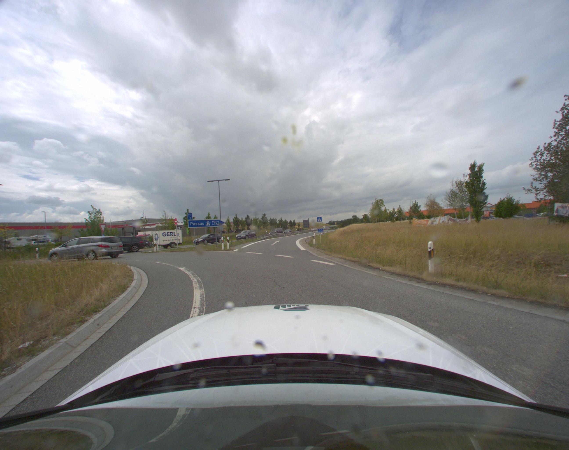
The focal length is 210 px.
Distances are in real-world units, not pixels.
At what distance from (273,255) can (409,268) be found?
278 inches

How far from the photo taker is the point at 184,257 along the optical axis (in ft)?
41.3

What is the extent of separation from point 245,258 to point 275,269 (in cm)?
338

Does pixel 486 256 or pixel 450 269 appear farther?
pixel 486 256

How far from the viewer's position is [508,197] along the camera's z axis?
35.4 m

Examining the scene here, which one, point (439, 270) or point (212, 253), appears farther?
point (212, 253)

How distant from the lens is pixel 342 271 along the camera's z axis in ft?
23.1

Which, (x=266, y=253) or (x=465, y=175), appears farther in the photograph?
(x=465, y=175)

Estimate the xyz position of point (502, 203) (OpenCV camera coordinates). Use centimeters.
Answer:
(4156, -388, 4142)

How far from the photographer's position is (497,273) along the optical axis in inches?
220

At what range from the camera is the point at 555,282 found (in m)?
5.29

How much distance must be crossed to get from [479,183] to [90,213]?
51.7 meters

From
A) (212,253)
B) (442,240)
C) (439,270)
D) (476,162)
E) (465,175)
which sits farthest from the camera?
(465,175)

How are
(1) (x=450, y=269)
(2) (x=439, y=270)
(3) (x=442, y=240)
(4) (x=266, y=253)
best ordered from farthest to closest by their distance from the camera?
(4) (x=266, y=253) → (3) (x=442, y=240) → (1) (x=450, y=269) → (2) (x=439, y=270)

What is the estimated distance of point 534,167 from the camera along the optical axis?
50.2 feet

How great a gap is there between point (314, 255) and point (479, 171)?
21478 millimetres

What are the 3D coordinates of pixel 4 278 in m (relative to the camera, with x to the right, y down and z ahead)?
(-7.58, 1.42, 5.67)

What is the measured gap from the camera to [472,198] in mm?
22141

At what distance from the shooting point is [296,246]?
17323 mm

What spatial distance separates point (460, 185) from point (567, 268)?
86.5ft

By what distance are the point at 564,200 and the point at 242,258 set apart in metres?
21.8

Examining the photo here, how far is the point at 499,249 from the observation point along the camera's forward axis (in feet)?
24.5

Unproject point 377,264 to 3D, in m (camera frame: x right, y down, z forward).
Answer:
(3.14, 1.43, 7.57)
